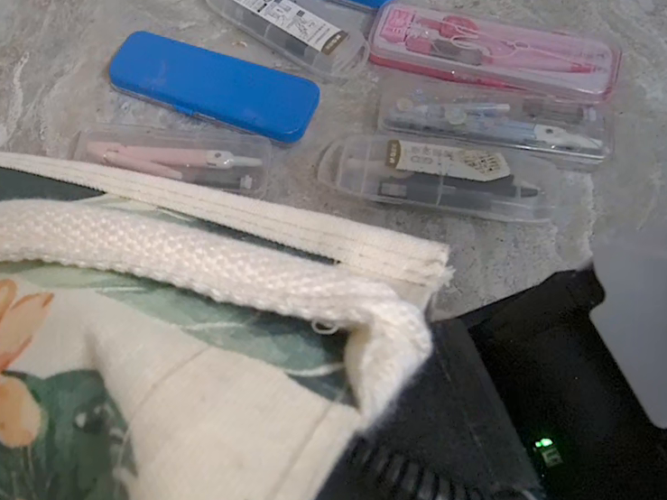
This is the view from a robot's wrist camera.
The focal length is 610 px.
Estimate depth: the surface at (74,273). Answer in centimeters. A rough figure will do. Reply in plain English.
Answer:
From where the picture was taken, the surface at (74,273) is about 10cm away.
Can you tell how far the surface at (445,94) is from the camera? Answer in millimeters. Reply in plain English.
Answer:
Relative to the camera, the surface at (445,94) sits at a depth of 459mm.
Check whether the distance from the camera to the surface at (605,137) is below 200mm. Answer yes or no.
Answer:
No
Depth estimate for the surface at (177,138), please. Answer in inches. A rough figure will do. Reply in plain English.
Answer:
In camera coordinates, the surface at (177,138) has a depth of 17in.
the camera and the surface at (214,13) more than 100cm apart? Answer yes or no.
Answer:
No
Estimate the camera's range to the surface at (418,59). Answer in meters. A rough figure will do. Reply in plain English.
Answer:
The surface at (418,59) lies at roughly 0.47m from the camera.
